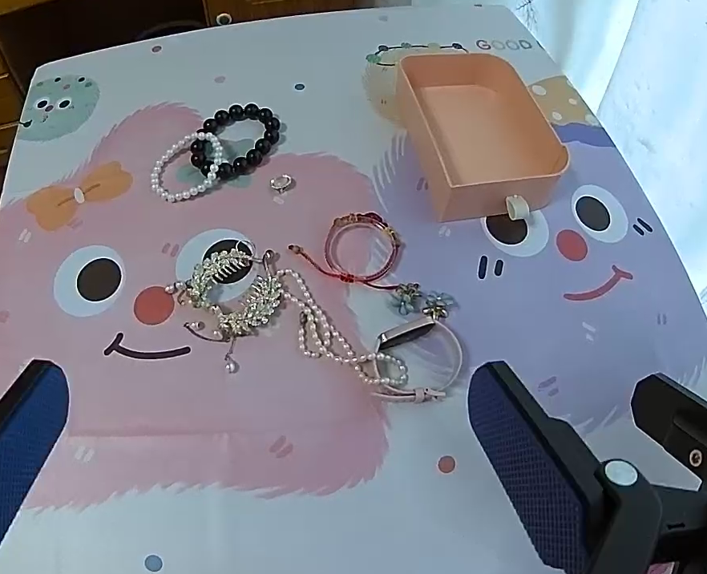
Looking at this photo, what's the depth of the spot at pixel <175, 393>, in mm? 340 millimetres
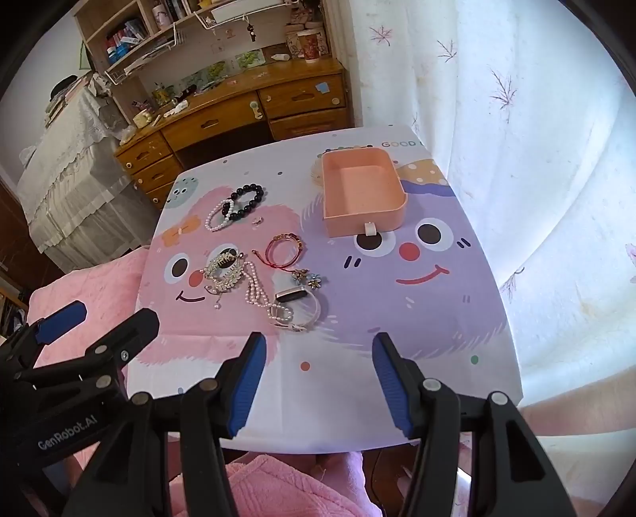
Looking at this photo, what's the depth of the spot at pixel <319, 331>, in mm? 324 millimetres
